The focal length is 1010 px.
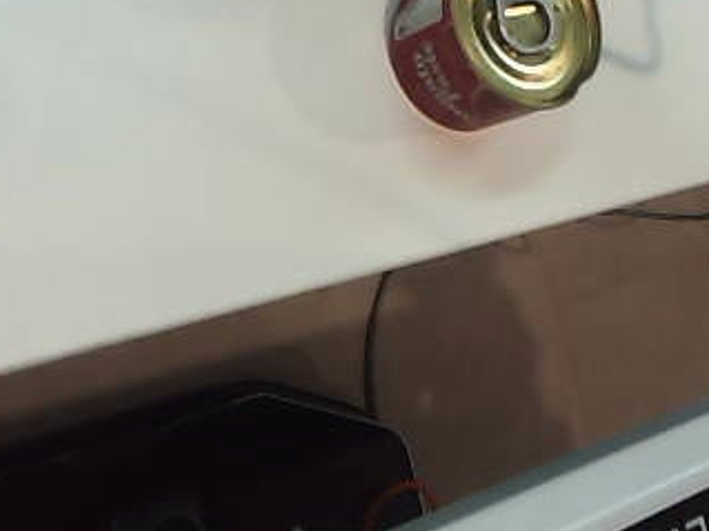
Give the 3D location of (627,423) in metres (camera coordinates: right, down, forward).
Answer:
(0.347, 0.200, 1.283)

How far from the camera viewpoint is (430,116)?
304 millimetres

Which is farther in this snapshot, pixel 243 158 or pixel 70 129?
pixel 243 158

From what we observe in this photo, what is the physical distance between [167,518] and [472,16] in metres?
0.688

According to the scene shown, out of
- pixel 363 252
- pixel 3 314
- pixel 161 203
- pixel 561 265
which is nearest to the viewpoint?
pixel 3 314

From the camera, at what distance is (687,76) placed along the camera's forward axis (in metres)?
0.365

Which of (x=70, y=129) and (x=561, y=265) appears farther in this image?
(x=561, y=265)

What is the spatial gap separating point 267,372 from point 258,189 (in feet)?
2.559

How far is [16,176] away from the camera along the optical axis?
0.817 ft

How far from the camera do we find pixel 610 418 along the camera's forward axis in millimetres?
1268

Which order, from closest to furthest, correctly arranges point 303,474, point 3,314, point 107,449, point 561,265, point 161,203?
point 3,314, point 161,203, point 107,449, point 303,474, point 561,265

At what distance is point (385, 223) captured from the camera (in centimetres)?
29.7

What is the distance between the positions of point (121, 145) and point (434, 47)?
0.090m

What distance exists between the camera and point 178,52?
27.1cm

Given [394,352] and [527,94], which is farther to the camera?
[394,352]

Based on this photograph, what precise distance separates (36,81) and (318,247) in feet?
0.282

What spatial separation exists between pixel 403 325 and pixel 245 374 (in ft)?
0.637

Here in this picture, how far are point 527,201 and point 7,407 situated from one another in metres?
0.714

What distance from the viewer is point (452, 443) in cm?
115.0

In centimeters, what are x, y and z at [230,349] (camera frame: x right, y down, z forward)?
(-12.4, 8.4, 102.8)

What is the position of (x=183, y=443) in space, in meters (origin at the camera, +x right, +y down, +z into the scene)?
(-0.151, 0.156, 0.923)

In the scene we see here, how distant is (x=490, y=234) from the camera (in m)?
0.314

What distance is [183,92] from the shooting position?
271 mm
